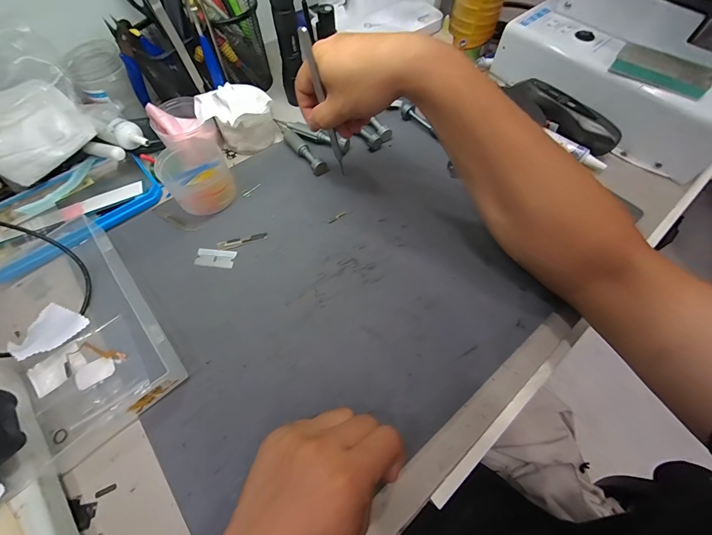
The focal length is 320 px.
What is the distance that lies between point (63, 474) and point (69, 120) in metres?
0.33

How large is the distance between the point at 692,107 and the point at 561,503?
0.48 metres

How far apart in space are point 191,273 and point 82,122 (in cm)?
21.7

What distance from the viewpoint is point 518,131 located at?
22.1 centimetres

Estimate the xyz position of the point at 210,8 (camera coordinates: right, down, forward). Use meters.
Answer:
(-0.179, -0.320, 0.392)

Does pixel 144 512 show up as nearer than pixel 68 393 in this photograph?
Yes

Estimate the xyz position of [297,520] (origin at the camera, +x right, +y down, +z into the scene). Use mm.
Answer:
(-30, 131, 165)

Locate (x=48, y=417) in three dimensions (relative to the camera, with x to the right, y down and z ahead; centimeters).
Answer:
(-24.4, 11.9, 25.2)

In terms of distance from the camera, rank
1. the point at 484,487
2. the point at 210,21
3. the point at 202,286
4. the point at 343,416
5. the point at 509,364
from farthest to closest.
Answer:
1. the point at 484,487
2. the point at 210,21
3. the point at 202,286
4. the point at 509,364
5. the point at 343,416

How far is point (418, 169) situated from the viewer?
1.210ft

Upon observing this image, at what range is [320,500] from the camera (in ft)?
0.55

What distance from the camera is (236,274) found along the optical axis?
0.31 metres

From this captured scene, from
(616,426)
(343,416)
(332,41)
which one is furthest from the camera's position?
(616,426)

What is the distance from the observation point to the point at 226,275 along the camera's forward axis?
0.31m

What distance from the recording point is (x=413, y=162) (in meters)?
0.37

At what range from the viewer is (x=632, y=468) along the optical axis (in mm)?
476

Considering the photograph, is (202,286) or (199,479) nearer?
(199,479)

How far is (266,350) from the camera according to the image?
0.27 m

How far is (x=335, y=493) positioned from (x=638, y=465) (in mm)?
556

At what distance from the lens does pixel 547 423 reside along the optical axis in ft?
1.69

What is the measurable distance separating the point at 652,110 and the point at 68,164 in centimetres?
65.0

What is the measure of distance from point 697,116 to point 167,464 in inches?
22.80

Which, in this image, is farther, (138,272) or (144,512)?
(138,272)
